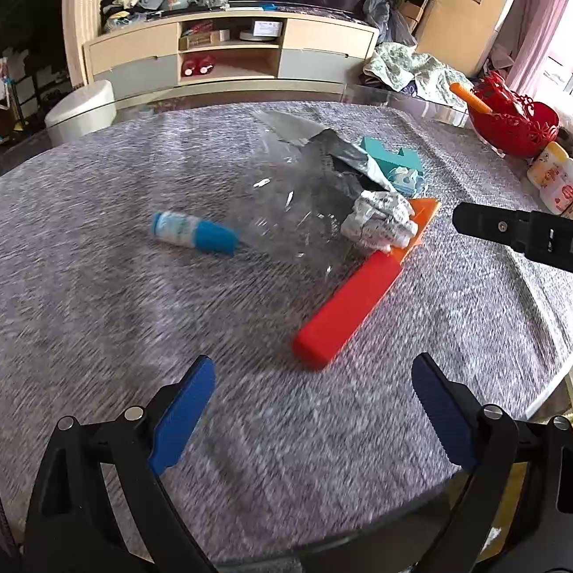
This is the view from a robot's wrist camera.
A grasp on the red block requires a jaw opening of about 0.020 metres.
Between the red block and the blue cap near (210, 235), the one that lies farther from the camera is the blue cap.
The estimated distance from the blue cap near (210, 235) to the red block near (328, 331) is 0.087 metres.
